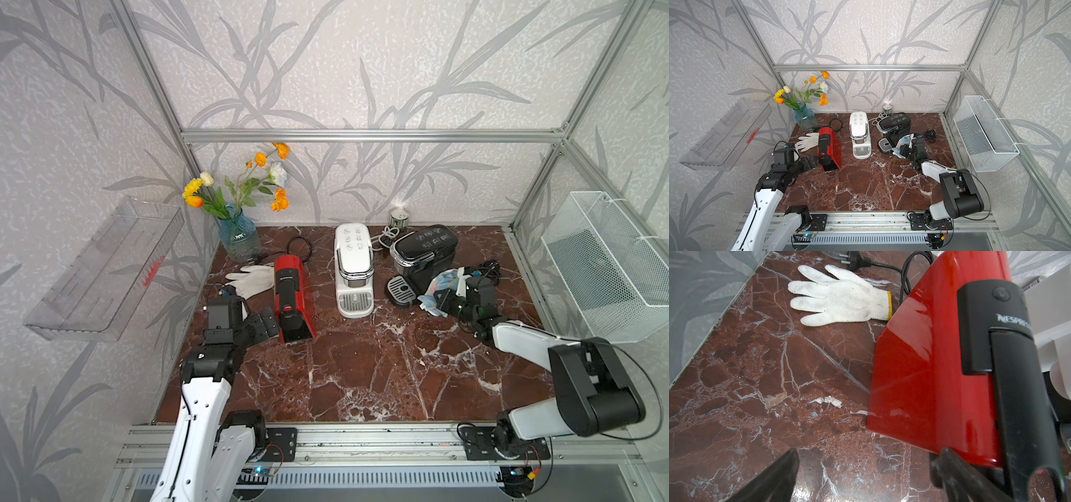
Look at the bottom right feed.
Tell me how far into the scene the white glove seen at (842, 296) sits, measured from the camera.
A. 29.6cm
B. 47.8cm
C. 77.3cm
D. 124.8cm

A

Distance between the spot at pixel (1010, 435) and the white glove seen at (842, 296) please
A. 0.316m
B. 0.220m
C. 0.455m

A

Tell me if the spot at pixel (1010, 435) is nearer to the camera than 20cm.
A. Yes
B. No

A

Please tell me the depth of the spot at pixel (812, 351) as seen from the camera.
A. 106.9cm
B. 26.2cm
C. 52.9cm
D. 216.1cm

B

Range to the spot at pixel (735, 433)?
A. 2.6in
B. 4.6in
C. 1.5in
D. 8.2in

D

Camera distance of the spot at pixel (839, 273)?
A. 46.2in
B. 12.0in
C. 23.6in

B

